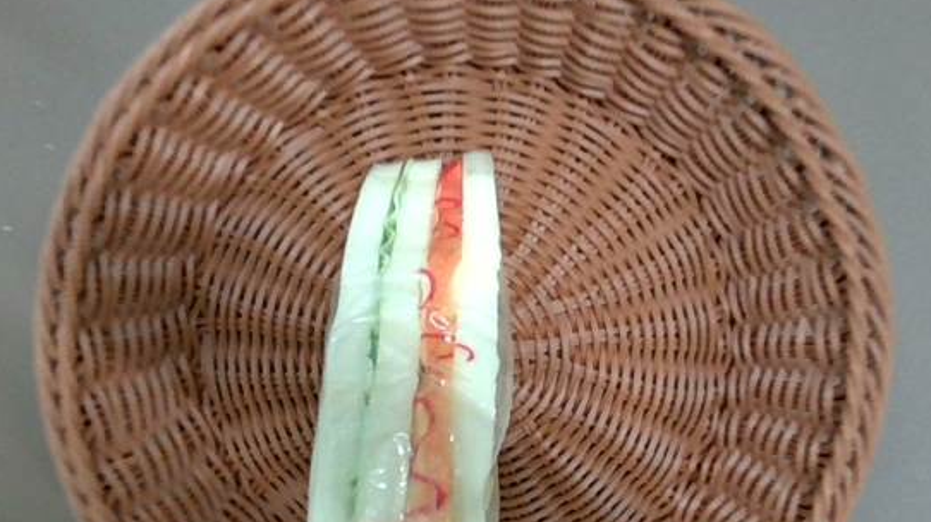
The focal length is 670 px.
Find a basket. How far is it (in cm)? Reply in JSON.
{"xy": [684, 249], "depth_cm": 26.7}
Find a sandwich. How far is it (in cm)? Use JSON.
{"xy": [409, 385], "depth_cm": 17.6}
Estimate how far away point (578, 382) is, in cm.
27.4
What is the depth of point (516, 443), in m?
0.280
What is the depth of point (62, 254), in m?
0.228
